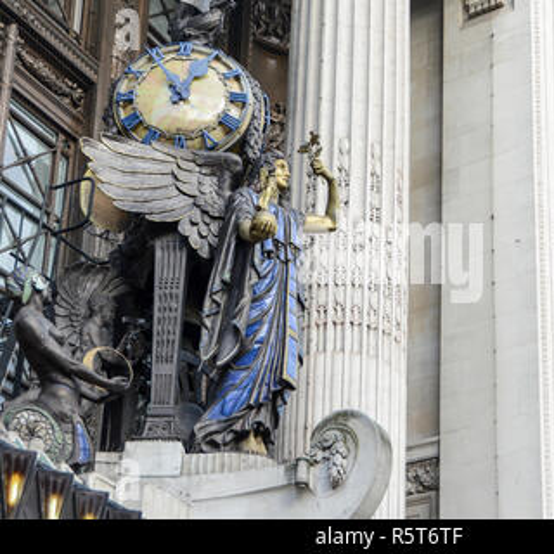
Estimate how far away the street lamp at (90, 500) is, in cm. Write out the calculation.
Opposite edges: (73, 501), (109, 501)
Actual size: about 26.8 cm
Size in pixels = 109 - 73 = 36 px
Focal length: about 1810 px
Distance = focal length * actual size / size in pixels = 1810 * 26.8 / 36 = 1347.4 cm
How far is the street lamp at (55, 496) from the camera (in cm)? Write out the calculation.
Opposite edges: (55, 469), (55, 519)
Actual size: about 37.0 cm
Size in pixels = 519 - 469 = 50 px
Distance = focal length * actual size / size in pixels = 1810 * 37.0 / 50 = 1339.4 cm
